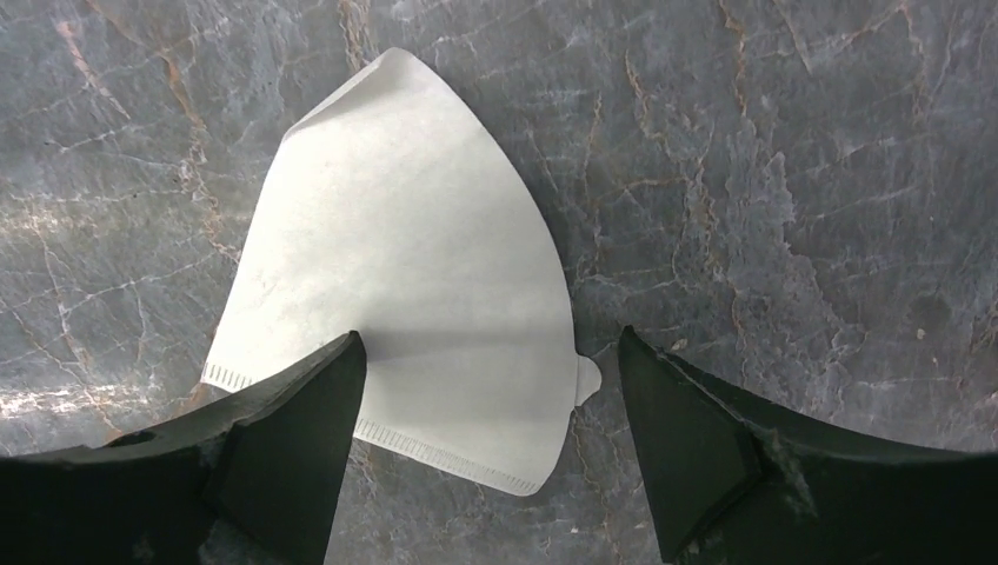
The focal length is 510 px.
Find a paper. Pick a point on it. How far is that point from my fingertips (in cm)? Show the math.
Where the fingertips would meet: at (491, 341), depth ~ 15.0 cm
Paper: at (400, 252), depth ~ 14.2 cm
Forward = object depth - fingertip depth = 14.2 - 15.0 = -0.8 cm
Right of the fingertips ~ -2.5 cm
Down from the fingertips ~ -2.6 cm
Distance = sqrt(forward**2 + right**2 + down**2) = sqrt((-0.8)**2 + (-2.5)**2 + (-2.6)**2) = 3.7 cm
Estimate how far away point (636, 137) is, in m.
0.133
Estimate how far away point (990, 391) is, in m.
0.163
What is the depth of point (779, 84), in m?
0.129
